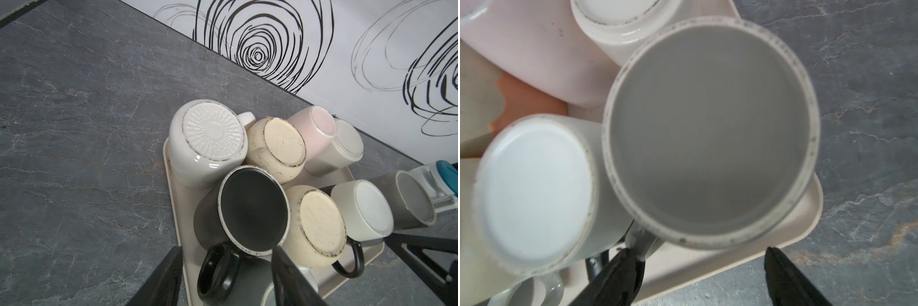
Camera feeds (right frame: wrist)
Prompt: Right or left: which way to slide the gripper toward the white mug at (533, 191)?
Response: Left.

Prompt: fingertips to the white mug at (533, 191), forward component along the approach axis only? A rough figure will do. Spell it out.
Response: Eight millimetres.

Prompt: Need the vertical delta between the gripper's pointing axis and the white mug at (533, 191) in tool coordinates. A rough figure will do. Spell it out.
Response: Up: thirty-two millimetres.

